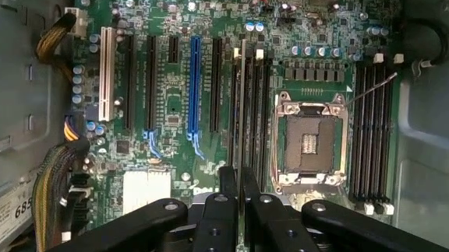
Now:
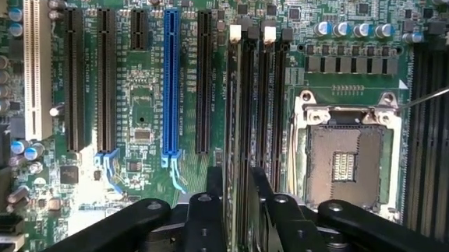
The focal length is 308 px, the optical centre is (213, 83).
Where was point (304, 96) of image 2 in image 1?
[282, 95]
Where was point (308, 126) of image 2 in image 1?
[285, 115]
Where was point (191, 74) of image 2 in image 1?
[207, 79]
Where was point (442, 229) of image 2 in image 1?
[376, 186]
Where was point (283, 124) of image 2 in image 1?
[268, 114]
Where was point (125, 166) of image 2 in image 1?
[161, 141]
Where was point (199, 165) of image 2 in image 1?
[211, 141]
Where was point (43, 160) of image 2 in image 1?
[105, 136]
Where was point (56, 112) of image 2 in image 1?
[118, 103]
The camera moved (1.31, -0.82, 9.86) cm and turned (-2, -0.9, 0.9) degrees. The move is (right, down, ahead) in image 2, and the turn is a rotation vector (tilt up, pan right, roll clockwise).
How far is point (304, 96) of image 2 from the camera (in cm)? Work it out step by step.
In image 1: (282, 95)
Lens distortion: small
Corrected for the turn = (282, 95) rotated by (2, 0.9, -0.9) degrees = (287, 83)
Shift in x = 287 - 304 = -17 px
Pixels from centre = 287 - 213 = 74 px
Depth = (focal length * move right - pixels from centre * move ahead) / shift = (308 * 1.31 - 74 * 9.86) / (-17) = (403.48 - 729.64) / (-17) = -326.16 / (-17) = 19.2 cm
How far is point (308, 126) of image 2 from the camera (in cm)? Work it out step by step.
In image 1: (285, 115)
Lens distortion: small
Corrected for the turn = (285, 115) rotated by (2, 0.9, -0.9) degrees = (290, 103)
Shift in y = 103 - 126 = -23 px
Pixels from centre = 103 - 83 = 20 px
Depth = (focal length * move down - pixels from centre * move ahead) / shift = (308 * (-0.82) - 20 * 9.86) / (-23) = (-252.56 - 197.2) / (-23) = -449.76 / (-23) = 19.6 cm
